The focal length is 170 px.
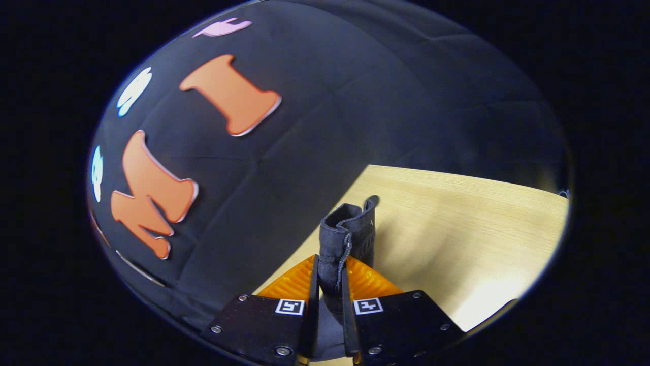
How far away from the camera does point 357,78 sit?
0.42 metres

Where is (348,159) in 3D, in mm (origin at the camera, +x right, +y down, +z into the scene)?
(80, -105, 542)

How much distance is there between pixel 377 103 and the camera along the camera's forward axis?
481mm

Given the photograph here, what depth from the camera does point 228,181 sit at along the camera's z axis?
0.38m

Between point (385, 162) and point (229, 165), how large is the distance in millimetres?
551

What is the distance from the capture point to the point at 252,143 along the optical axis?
378mm

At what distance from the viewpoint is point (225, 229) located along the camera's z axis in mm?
408

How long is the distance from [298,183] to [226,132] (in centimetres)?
26.3

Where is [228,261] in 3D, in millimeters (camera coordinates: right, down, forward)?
(-329, 285, 432)

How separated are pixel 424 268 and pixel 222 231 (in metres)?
0.52

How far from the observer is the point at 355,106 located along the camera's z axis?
18.73 inches

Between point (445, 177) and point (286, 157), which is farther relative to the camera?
point (286, 157)

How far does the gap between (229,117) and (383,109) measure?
49.4 cm

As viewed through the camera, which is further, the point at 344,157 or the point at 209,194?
the point at 344,157

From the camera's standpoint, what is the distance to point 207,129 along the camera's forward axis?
0.31m

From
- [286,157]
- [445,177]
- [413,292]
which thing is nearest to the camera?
[413,292]

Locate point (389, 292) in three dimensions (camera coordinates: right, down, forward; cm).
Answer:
(4.0, 7.3, 7.4)

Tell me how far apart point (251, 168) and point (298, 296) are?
15.36 inches

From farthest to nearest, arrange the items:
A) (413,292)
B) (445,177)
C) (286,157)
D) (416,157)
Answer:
(416,157), (286,157), (445,177), (413,292)

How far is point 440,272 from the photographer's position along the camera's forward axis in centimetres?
18.8

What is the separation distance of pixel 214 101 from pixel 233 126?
103 mm

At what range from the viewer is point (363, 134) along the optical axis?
1.747ft

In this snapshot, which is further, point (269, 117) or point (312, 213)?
point (312, 213)
